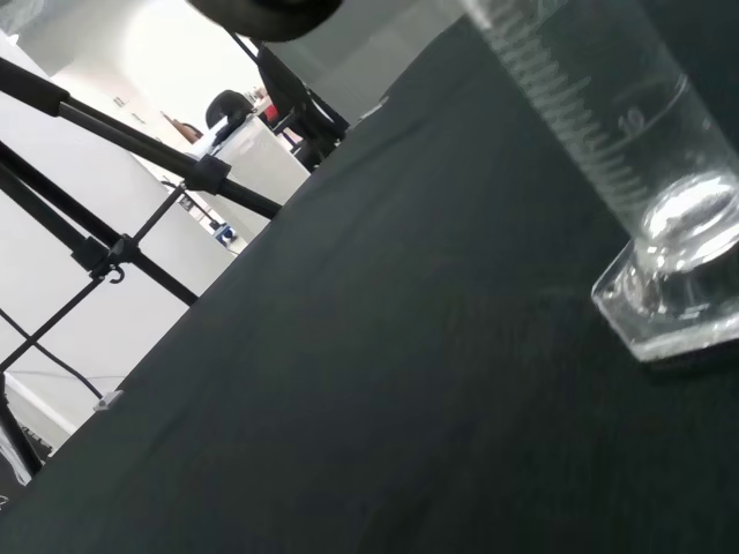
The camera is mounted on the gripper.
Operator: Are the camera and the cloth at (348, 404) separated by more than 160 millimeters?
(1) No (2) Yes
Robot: 2
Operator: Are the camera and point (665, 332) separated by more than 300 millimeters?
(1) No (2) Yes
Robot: 1
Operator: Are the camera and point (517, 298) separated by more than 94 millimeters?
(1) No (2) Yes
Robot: 2
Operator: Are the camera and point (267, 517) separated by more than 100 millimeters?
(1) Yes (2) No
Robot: 1
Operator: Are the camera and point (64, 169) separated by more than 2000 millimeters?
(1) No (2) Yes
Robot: 2
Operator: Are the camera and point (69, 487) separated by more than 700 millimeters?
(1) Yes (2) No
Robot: 2
